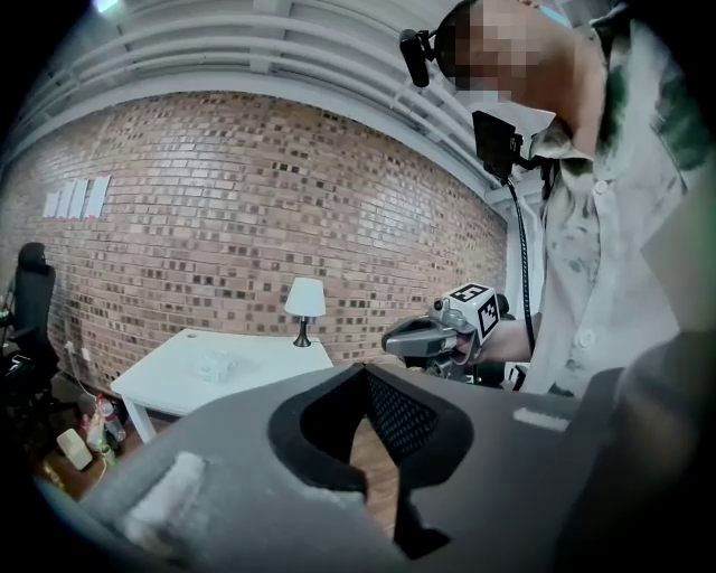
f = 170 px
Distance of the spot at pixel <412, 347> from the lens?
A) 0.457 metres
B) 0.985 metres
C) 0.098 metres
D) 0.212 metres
D
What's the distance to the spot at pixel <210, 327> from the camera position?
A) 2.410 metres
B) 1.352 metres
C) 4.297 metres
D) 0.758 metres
D
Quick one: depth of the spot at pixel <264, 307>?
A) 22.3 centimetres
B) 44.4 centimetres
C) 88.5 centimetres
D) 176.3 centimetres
C
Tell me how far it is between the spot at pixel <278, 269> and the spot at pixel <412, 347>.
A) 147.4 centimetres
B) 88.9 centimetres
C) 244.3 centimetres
B
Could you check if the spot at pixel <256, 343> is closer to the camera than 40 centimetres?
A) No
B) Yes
A
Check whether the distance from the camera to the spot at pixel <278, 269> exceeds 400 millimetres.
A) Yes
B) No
A
